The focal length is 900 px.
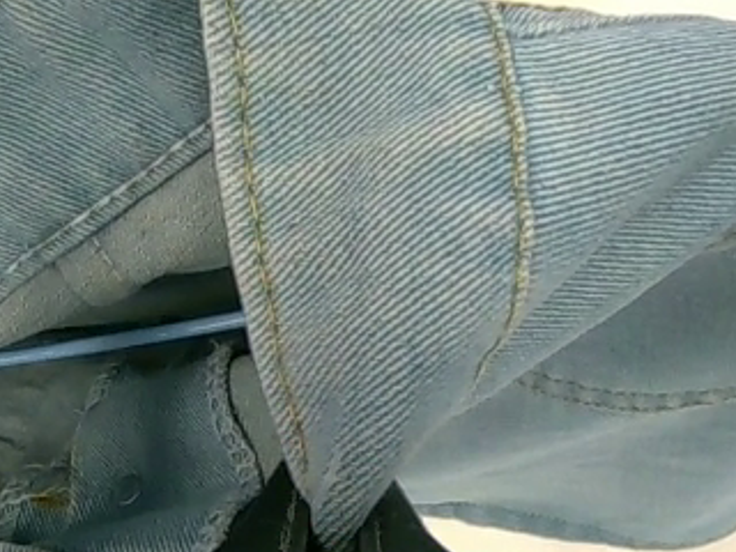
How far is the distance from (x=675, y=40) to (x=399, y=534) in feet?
0.260

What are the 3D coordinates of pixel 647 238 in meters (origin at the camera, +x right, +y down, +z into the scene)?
(0.042, -0.005, 0.135)

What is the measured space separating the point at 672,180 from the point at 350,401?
57 millimetres

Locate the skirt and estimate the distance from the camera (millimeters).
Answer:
(373, 155), 115 millimeters

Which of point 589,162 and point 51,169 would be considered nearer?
point 589,162

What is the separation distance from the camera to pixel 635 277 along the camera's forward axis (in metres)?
0.139

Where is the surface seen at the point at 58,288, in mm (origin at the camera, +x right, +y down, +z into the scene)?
(-59, 3, 171)

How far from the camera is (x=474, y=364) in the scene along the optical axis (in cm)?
12.1

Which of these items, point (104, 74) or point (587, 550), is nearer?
point (104, 74)

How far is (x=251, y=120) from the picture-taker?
0.114 meters

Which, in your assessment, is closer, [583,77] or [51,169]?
[583,77]

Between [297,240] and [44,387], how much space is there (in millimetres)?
120

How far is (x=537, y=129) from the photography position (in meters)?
0.119

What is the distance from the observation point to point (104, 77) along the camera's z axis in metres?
0.141

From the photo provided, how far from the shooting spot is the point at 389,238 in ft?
0.372

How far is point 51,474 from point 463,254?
139 mm

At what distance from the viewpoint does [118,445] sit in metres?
0.205

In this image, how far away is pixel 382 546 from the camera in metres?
0.101
